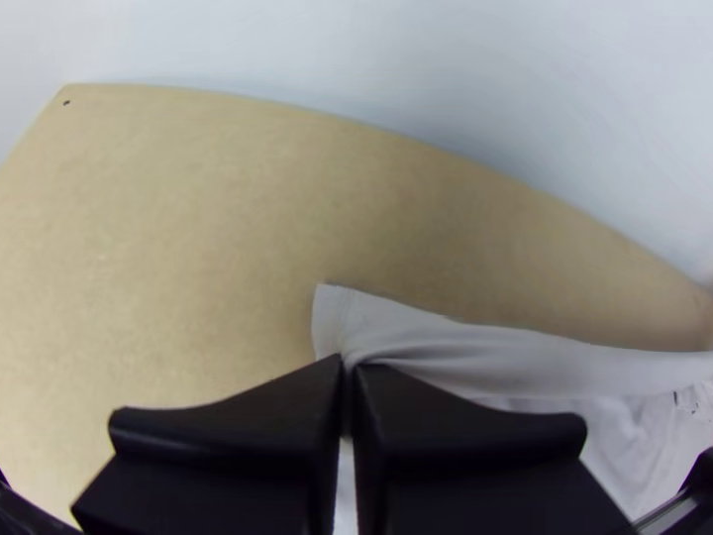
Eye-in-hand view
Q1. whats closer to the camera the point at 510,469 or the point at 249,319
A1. the point at 510,469

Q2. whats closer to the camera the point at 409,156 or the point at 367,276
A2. the point at 367,276

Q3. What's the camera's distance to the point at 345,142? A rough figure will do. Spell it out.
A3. twenty-three centimetres

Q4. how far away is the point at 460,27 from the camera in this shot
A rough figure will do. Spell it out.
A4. eighteen centimetres

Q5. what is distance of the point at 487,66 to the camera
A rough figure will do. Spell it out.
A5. twenty-one centimetres

